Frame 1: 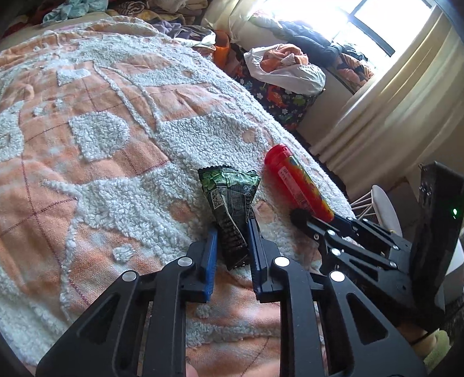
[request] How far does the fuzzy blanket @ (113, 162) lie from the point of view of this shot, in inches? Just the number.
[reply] 4.1
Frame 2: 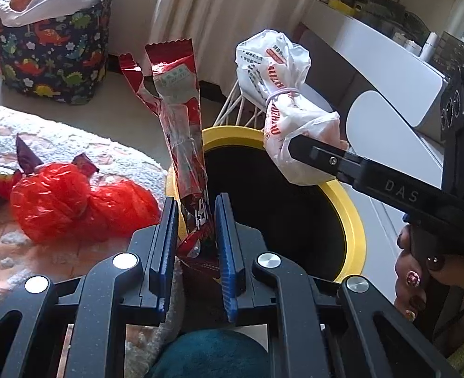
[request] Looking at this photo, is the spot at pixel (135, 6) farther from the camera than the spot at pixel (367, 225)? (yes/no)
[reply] yes
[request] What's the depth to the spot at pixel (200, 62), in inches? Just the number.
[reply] 50.4
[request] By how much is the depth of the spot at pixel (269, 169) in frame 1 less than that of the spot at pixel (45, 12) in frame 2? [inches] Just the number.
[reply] 20.0
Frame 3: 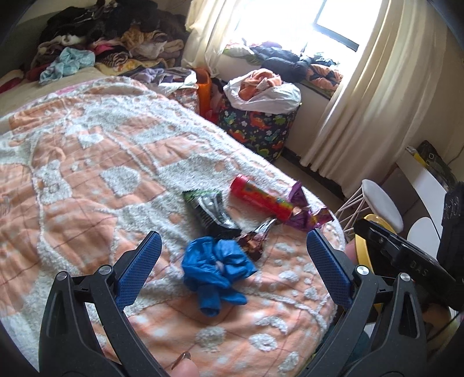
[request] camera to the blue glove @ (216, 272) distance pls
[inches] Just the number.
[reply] 5.5
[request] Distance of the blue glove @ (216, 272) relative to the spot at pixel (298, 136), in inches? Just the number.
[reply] 54.7
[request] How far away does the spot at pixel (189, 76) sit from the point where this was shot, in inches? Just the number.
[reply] 45.1
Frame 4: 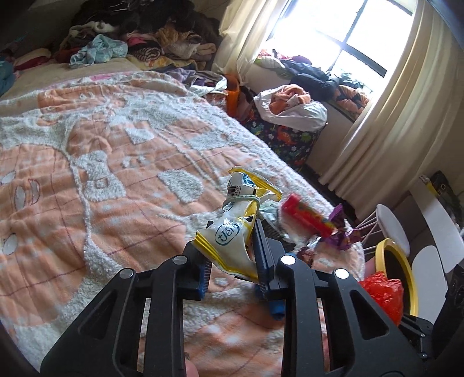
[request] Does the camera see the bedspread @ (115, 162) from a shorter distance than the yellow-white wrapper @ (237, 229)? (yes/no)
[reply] no
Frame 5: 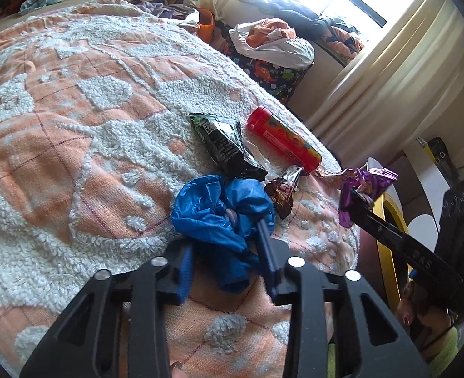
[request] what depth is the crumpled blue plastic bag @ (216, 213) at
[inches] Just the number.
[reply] 4.4
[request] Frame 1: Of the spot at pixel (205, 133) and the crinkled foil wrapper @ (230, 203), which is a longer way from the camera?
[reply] spot at pixel (205, 133)
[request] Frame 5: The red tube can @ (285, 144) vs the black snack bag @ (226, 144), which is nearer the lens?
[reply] black snack bag
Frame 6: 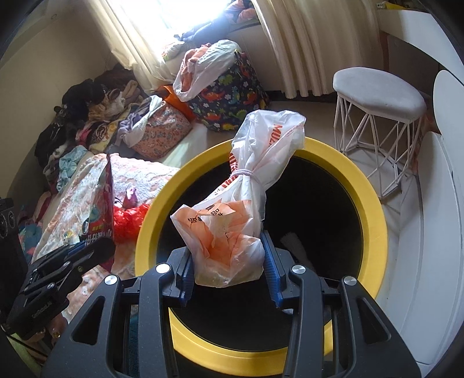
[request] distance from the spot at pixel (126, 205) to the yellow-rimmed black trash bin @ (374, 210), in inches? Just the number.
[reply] 14.0
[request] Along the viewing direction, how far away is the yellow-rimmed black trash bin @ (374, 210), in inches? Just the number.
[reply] 4.8
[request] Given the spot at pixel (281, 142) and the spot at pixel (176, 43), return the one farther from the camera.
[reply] spot at pixel (176, 43)
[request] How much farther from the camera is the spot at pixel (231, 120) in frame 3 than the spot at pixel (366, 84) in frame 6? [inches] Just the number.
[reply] 30.1
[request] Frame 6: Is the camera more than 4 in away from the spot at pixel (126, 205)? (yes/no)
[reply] yes
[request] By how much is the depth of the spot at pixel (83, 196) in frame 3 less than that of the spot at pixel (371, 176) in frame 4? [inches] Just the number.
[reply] 35.3
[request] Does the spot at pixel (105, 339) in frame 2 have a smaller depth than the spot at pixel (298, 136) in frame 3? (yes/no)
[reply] yes
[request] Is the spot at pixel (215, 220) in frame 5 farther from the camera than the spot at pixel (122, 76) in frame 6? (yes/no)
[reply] no
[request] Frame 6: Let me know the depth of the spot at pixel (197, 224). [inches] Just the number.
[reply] 3.7
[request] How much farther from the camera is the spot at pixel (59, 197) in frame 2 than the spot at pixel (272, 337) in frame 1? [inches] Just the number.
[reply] 4.1
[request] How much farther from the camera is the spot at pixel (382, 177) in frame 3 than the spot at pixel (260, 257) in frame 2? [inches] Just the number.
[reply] 37.0
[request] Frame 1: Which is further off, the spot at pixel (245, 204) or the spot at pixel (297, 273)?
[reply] spot at pixel (245, 204)
